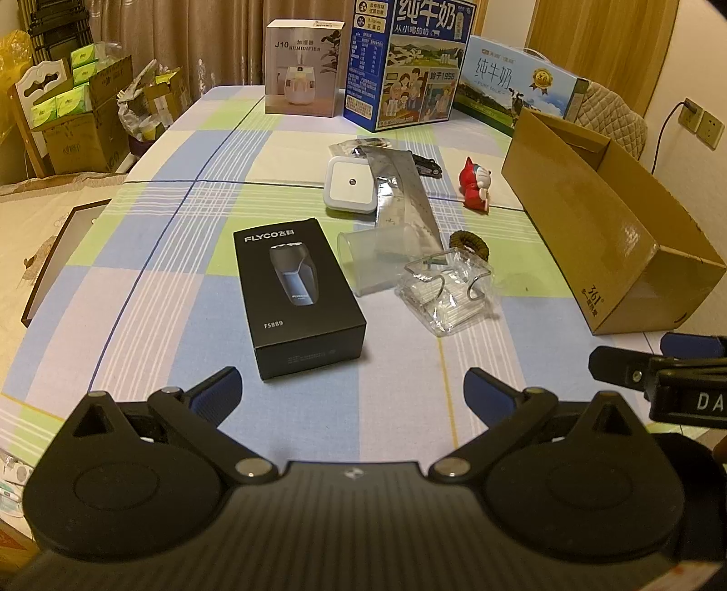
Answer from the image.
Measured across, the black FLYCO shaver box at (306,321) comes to 0.078 meters.
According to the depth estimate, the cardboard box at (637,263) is 0.239 meters from the camera.
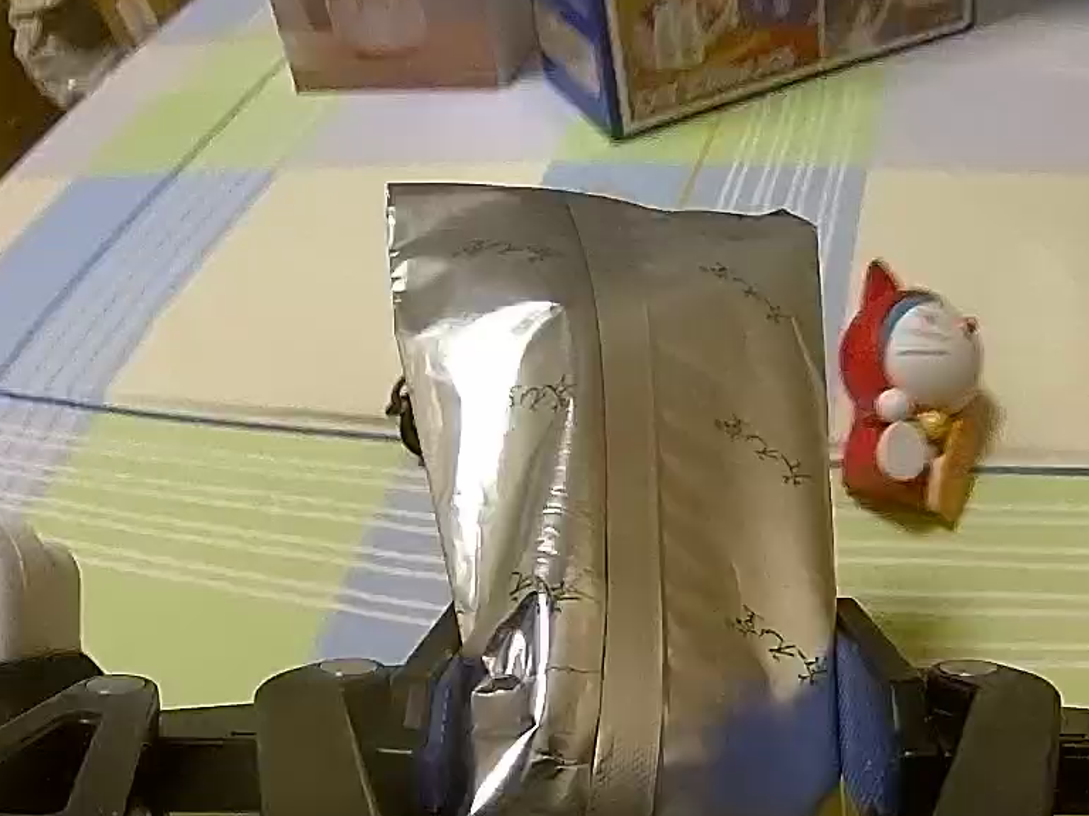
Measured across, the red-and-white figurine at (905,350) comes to 0.041 meters.
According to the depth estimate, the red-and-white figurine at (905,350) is 0.311 meters from the camera.
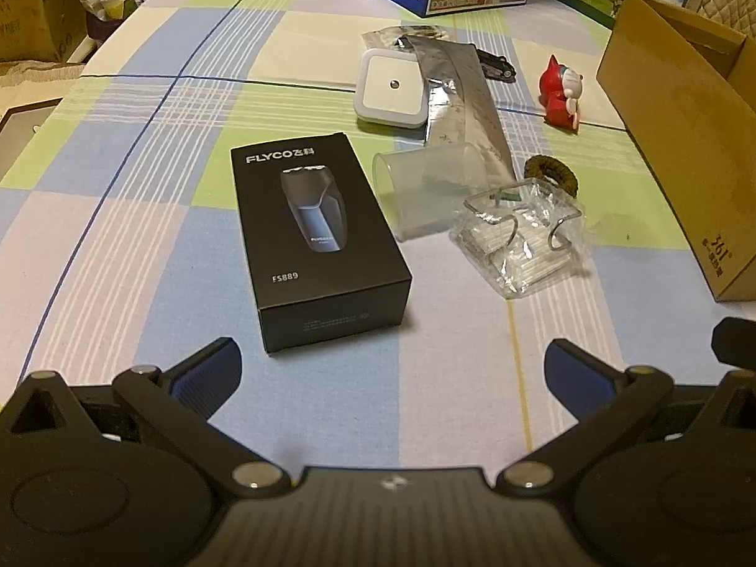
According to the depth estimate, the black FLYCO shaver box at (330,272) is 0.231 meters from the camera.
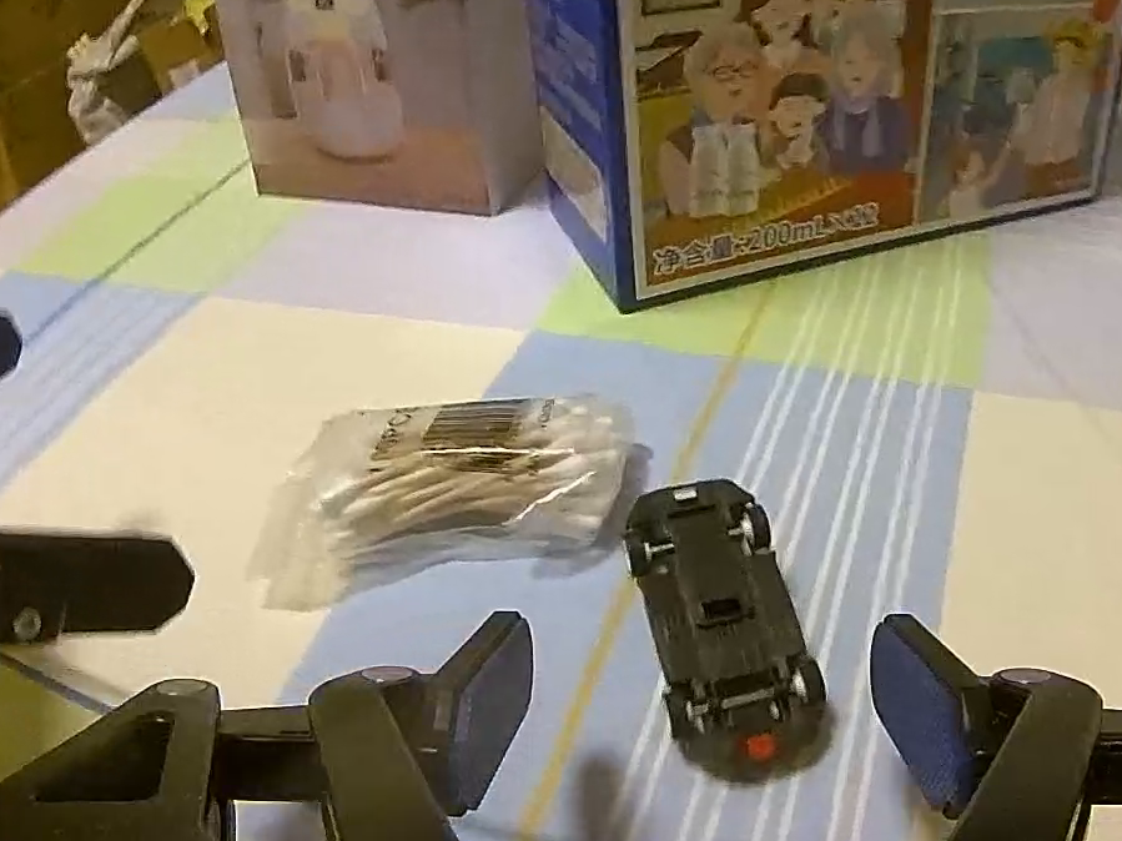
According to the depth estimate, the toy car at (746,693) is 0.187 meters from the camera.
